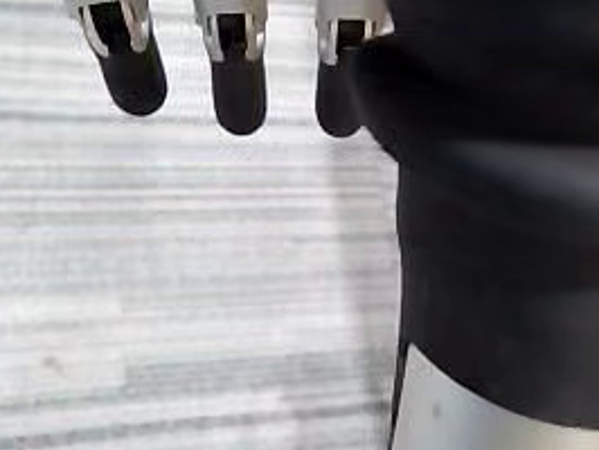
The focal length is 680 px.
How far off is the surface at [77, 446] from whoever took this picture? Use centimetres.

50.2 cm

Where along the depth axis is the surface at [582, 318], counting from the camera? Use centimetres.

6.0 cm

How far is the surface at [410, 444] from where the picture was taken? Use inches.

3.2 in

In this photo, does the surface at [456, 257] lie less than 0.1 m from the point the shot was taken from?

yes

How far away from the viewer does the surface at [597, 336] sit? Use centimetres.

6.1 cm

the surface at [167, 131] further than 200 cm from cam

no

